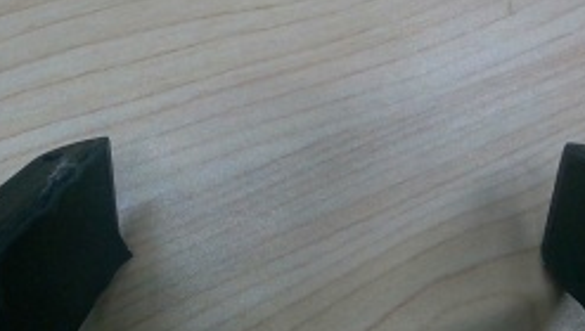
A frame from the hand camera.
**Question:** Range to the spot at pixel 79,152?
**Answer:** I'd estimate 3.2 in.

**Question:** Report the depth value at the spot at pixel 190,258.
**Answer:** Somewhere near 3.9 in.

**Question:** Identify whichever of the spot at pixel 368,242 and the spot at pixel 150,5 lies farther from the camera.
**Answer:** The farther one is the spot at pixel 150,5.

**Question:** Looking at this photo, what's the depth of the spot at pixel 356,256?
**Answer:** I'd estimate 3.9 in.

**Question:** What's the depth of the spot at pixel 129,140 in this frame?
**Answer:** Estimated at 4.2 in.

